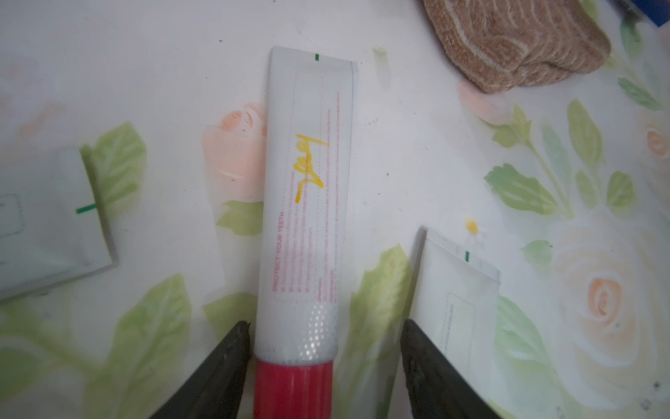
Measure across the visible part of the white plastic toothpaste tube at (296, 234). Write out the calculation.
Actual size ~ 3.6 cm
Edge pixels: (263, 232), (343, 238)
Apparent size = sqrt((343 - 263)**2 + (238 - 232)**2) = 80 px
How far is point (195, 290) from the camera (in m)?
0.096
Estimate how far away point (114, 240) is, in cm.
9.4
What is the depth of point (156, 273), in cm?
9.4
